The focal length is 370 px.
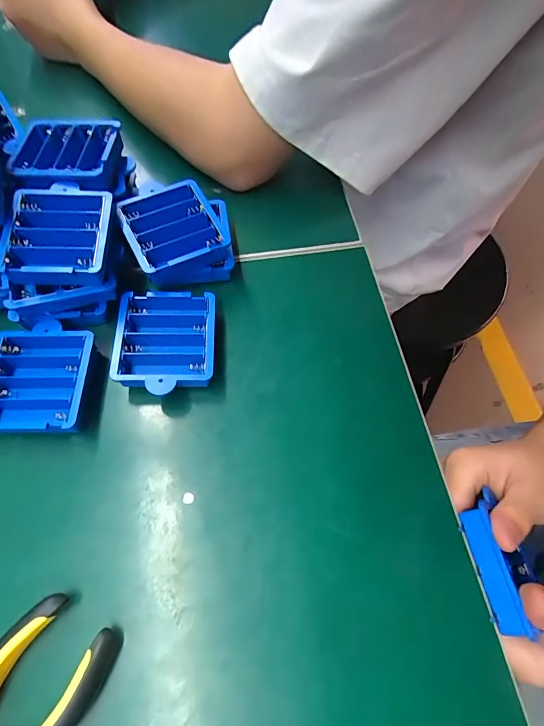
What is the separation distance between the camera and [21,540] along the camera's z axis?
20.0cm

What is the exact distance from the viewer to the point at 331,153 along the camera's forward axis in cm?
30.8

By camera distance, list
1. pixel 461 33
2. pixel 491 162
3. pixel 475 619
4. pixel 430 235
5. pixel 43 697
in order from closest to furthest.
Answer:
pixel 43 697, pixel 475 619, pixel 461 33, pixel 491 162, pixel 430 235

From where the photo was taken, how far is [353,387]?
0.258 meters

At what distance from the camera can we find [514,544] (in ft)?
0.628

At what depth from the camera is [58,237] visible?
0.246 meters

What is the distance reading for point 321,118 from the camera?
0.943 ft

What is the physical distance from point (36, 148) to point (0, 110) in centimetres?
3.7

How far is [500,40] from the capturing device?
0.890 feet

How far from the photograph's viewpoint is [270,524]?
208mm

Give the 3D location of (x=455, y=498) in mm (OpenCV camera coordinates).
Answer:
(115, 88, 228)

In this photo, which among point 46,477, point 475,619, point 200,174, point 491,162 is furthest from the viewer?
point 491,162

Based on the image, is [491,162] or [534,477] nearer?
[534,477]

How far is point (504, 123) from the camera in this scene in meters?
0.352

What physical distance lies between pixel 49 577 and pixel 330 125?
35.0 centimetres

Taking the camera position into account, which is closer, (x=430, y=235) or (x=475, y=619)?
(x=475, y=619)

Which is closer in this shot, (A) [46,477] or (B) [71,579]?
(B) [71,579]

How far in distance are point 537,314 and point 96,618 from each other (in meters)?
1.672

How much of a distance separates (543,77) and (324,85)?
19.1 cm

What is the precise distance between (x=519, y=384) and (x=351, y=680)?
46.07 inches

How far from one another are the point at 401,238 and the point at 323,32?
0.234 metres

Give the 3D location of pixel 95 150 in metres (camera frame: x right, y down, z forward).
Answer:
(-0.136, -0.159, 0.300)

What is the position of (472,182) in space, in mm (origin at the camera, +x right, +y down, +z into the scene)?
(198, -174, 399)
